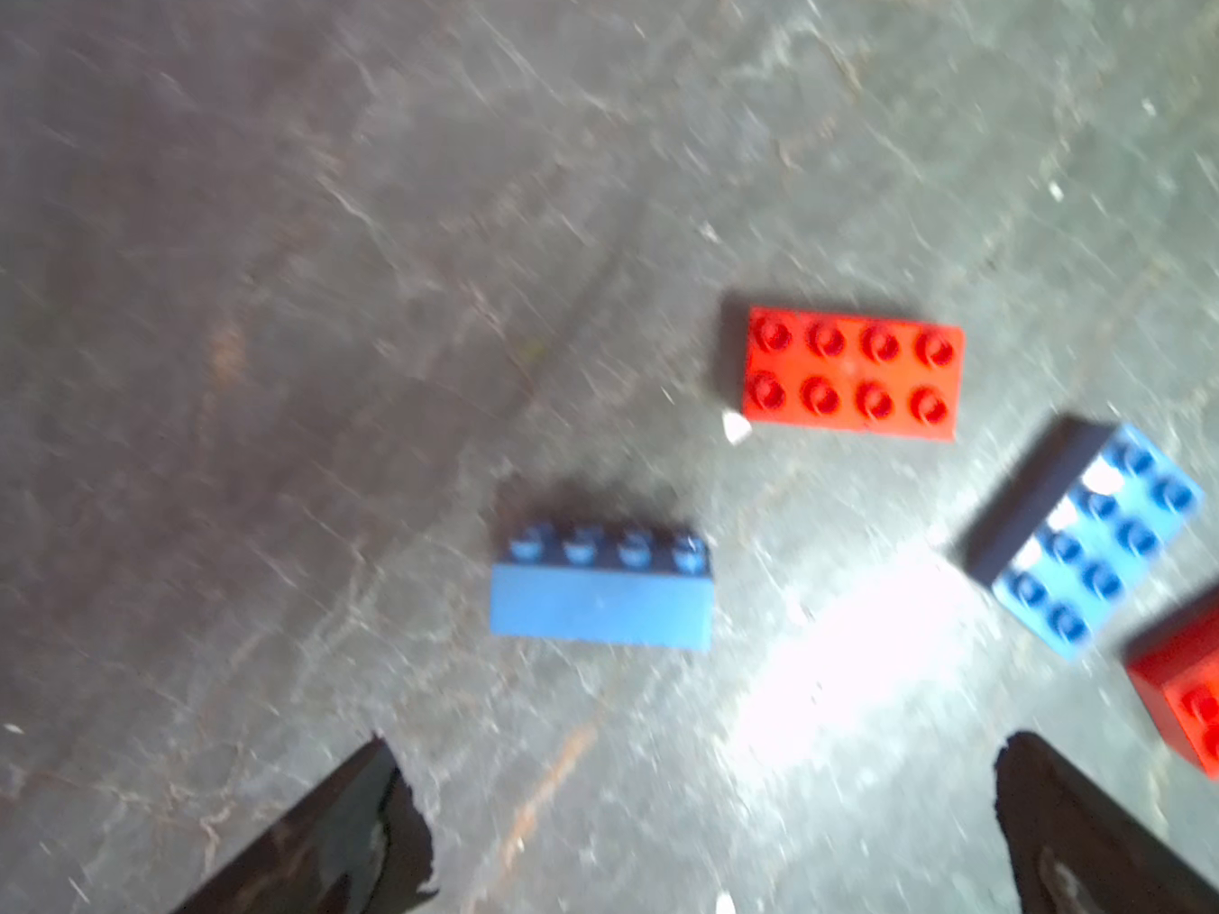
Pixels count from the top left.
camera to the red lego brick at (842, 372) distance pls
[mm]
183mm.
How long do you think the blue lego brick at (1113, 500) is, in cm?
6.3cm.
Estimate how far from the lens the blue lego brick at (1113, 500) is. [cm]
18.4cm.
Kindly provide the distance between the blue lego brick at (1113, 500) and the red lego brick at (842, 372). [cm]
9.0cm.
